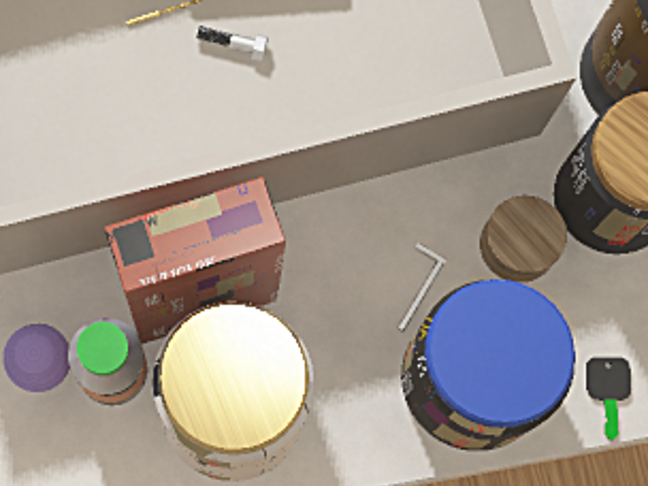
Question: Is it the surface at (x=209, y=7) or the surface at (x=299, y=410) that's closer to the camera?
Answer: the surface at (x=299, y=410)

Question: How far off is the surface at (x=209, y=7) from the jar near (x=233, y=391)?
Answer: about 315 millimeters

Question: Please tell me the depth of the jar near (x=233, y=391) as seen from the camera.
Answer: about 908 millimeters

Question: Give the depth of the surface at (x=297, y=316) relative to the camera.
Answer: about 1074 millimeters

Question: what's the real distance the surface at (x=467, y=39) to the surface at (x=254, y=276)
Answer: about 253 millimeters

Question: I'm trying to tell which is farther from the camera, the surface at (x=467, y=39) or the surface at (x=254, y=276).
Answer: the surface at (x=467, y=39)

